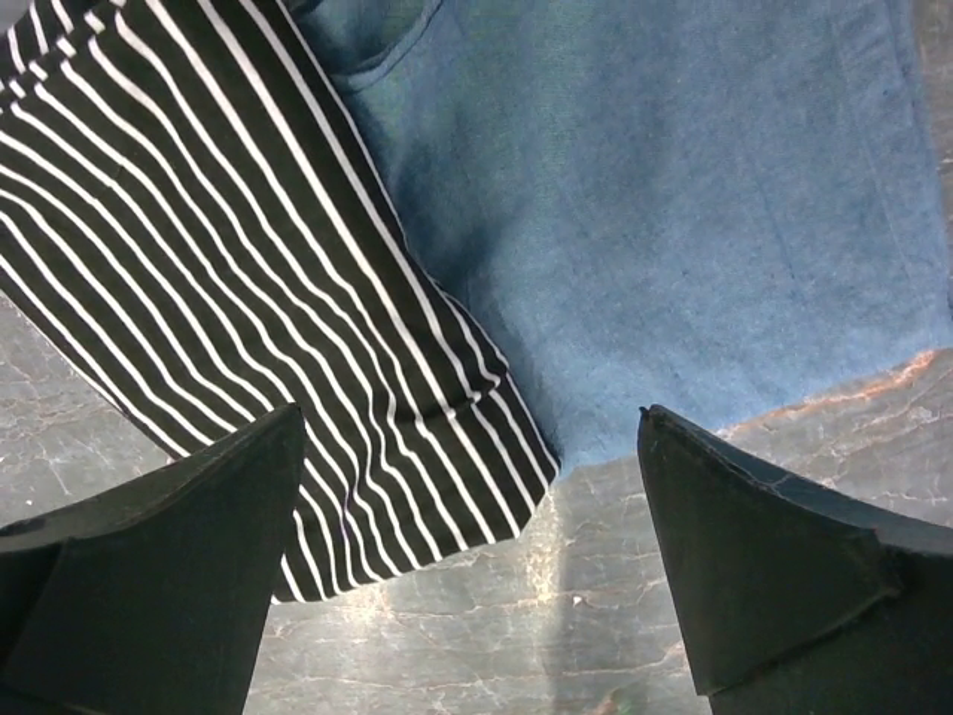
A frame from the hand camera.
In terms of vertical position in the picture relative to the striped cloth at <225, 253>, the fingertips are further down.
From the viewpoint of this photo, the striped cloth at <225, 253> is 184 mm away.
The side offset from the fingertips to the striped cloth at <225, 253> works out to 78 mm left.
